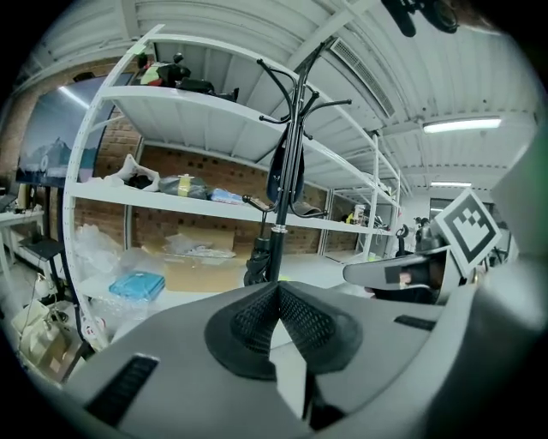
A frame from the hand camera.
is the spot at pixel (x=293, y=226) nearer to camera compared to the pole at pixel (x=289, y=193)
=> No.
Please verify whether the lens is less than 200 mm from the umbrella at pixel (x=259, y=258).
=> No.
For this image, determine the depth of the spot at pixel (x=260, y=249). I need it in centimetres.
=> Approximately 34.3 cm.
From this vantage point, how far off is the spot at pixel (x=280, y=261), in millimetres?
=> Approximately 409 mm.
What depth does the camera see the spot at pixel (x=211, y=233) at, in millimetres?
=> Approximately 713 mm.
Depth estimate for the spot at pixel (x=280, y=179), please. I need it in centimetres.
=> Approximately 39.3 cm.
